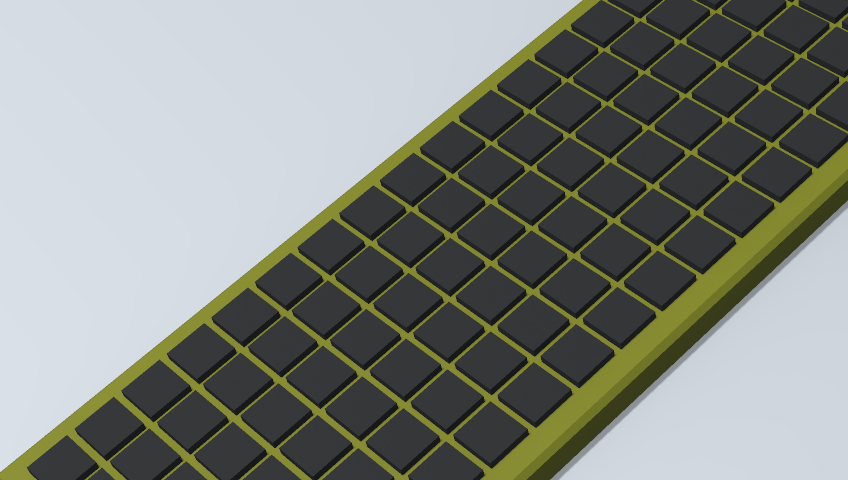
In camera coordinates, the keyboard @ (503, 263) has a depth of 595 millimetres.
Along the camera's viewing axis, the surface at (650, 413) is 568 millimetres out.
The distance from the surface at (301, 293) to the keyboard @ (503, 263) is 67 millimetres.
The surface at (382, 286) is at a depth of 598 millimetres.
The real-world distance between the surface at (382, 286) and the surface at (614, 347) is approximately 80 millimetres.
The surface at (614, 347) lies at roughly 570 millimetres from the camera.
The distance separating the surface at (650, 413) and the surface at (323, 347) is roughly 105 millimetres.
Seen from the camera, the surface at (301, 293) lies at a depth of 602 millimetres.
